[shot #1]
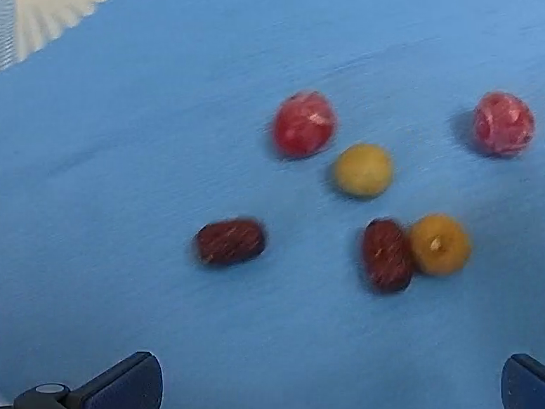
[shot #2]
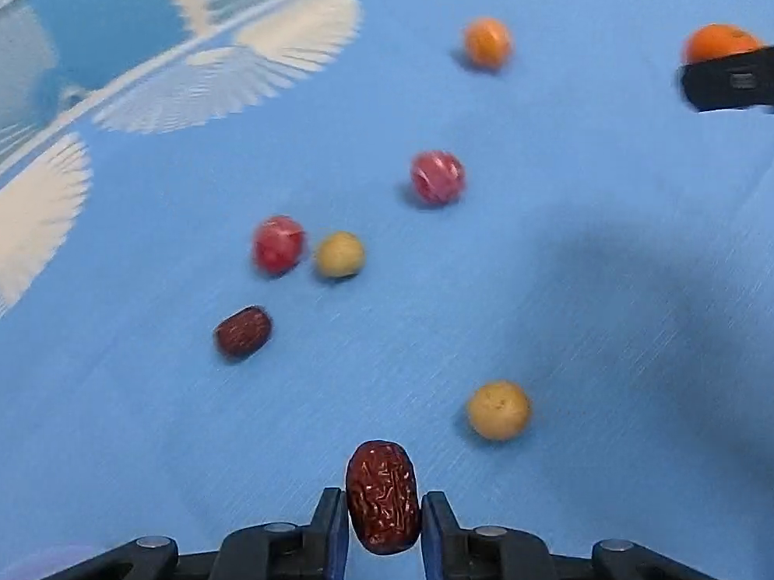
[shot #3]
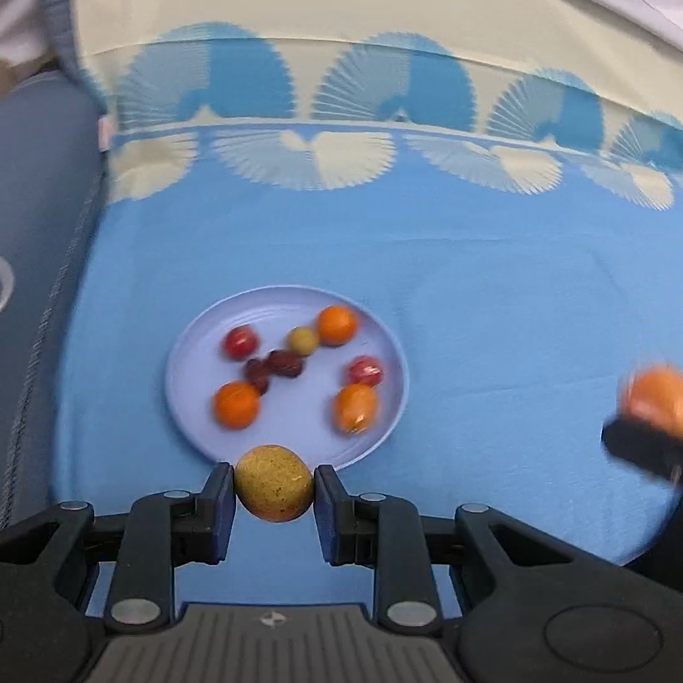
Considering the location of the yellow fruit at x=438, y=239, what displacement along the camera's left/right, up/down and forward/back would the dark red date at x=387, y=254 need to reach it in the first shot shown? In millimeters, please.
right: 21; up: 7; back: 6
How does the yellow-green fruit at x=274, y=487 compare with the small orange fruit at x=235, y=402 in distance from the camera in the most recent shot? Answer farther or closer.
closer
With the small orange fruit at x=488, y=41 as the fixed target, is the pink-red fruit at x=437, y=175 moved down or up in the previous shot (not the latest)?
up
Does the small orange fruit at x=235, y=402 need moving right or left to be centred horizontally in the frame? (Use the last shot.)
right
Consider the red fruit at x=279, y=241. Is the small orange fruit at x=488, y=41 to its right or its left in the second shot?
right
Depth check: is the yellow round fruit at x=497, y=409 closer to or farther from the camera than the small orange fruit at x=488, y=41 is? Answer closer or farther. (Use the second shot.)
closer
